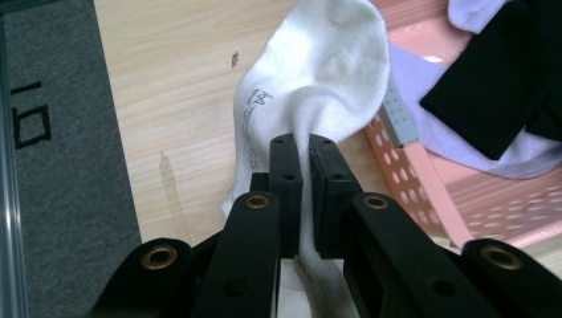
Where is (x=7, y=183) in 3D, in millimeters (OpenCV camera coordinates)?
(-812, 72, 848)

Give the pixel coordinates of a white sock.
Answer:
(325,73)

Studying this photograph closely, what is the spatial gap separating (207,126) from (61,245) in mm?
855

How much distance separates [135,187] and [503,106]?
0.981 ft

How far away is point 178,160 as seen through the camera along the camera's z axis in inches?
9.28

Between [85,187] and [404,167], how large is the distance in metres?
0.942

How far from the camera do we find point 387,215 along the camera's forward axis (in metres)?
0.071

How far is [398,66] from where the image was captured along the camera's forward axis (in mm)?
247

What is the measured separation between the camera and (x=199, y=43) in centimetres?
26.0

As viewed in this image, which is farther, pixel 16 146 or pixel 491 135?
pixel 16 146

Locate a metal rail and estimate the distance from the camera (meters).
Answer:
(5,172), 0.855 meters

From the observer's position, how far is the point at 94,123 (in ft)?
2.937

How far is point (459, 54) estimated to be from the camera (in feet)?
0.822

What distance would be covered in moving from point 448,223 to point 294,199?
100 millimetres

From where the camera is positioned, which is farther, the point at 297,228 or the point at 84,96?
the point at 84,96

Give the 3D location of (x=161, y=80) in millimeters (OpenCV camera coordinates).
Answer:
(-106, -70, 252)

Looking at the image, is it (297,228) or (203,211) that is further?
(203,211)

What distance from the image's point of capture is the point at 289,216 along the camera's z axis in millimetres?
86

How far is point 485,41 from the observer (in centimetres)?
23.8
